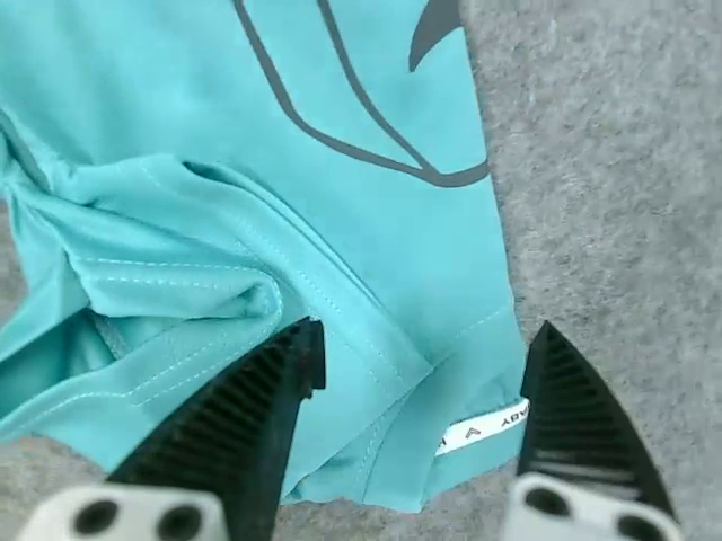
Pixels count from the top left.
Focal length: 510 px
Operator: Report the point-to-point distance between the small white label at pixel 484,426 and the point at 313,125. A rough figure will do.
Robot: 0.12m
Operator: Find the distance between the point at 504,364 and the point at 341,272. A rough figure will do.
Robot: 0.07m
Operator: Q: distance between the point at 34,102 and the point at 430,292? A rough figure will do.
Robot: 0.14m
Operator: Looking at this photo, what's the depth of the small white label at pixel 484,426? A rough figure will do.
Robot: 0.19m
